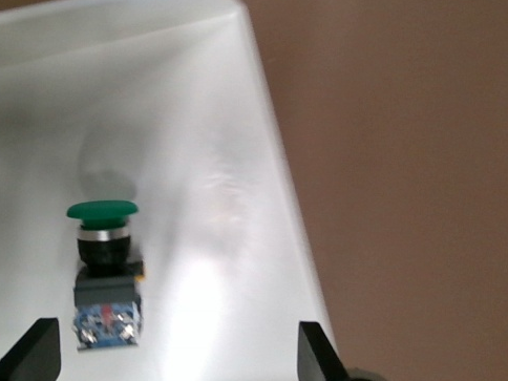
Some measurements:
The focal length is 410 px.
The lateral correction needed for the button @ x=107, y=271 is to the left.
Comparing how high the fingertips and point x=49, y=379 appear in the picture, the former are higher.
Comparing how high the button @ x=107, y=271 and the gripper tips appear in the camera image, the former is higher.
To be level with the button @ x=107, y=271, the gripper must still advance 66 millimetres.
